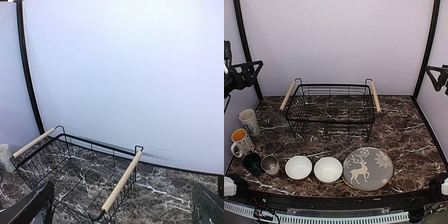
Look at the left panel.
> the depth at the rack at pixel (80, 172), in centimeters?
73.2 cm.
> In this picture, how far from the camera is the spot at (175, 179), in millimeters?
632 mm.
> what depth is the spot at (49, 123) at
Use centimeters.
103.3 cm.
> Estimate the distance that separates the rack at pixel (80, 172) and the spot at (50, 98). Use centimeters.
47.7 cm.
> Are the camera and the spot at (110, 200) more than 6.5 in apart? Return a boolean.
True
